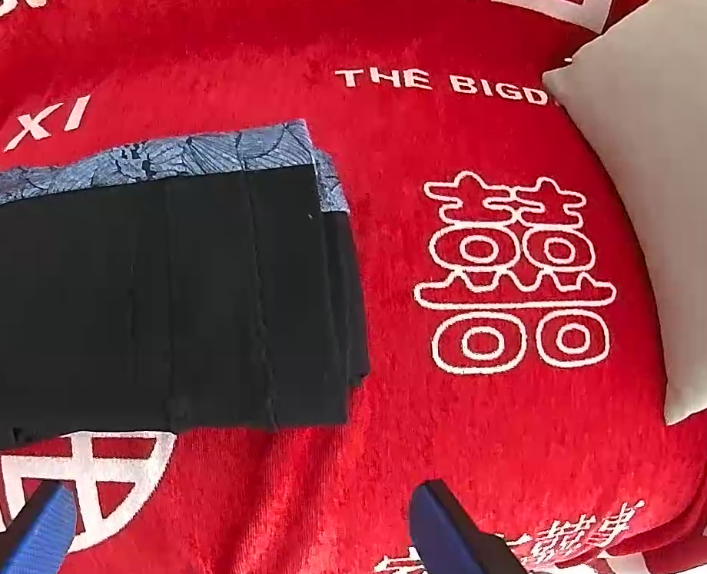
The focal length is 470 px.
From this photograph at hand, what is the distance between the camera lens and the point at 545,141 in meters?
0.434

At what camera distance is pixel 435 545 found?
10.0cm

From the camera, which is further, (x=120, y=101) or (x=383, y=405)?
(x=120, y=101)

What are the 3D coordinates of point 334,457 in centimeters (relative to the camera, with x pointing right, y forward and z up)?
(-1.0, 30.0, -11.2)

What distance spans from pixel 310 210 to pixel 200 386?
124 mm

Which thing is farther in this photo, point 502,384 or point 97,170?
point 502,384

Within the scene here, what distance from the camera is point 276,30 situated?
1.377 ft

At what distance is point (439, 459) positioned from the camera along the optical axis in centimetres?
31.7

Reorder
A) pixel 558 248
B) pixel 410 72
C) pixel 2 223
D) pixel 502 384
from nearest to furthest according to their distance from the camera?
pixel 2 223 → pixel 502 384 → pixel 558 248 → pixel 410 72

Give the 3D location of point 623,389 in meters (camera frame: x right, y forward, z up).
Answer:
(0.237, 0.353, -0.074)

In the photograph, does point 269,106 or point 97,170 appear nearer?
point 97,170

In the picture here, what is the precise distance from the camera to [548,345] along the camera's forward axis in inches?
13.84

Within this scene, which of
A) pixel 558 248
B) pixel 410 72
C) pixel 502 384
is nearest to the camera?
pixel 502 384

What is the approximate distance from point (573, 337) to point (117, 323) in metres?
0.337

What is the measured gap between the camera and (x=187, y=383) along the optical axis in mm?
246

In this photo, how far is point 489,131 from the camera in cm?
42.6

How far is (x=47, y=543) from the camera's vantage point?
3.21 inches

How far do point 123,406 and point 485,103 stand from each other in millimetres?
422

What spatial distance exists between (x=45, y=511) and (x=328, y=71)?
1.443 ft

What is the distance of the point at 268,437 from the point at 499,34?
466 mm

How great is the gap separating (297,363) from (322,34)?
1.138 feet

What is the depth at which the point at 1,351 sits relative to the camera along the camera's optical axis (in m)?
0.239

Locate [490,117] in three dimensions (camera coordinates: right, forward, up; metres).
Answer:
(0.141, 0.434, 0.167)
